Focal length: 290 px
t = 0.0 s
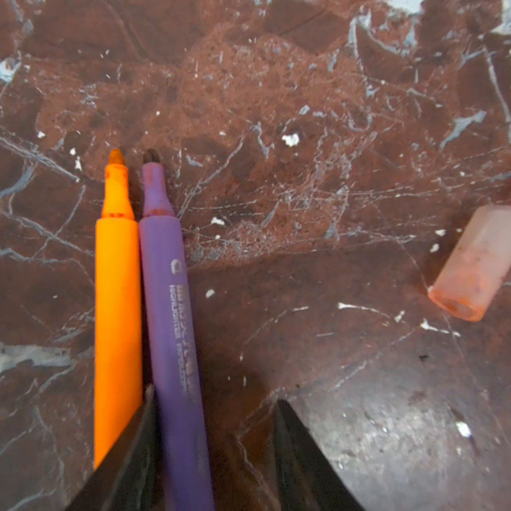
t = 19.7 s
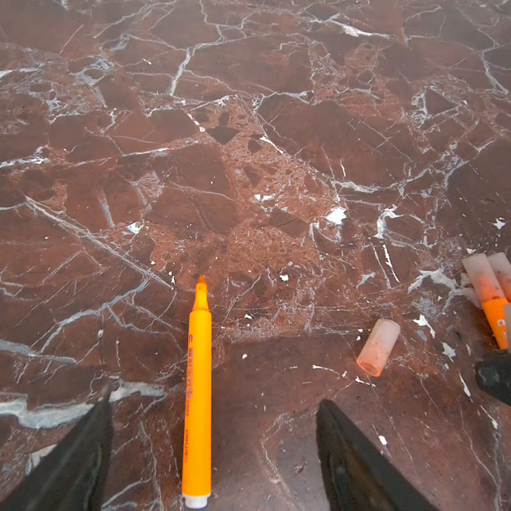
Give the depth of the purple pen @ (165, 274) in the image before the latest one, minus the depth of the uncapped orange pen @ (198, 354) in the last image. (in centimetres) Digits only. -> -8.3
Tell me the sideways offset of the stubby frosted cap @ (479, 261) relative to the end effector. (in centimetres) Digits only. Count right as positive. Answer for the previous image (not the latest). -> +8.7
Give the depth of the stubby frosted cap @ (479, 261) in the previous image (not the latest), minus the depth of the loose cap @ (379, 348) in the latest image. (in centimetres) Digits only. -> -9.9
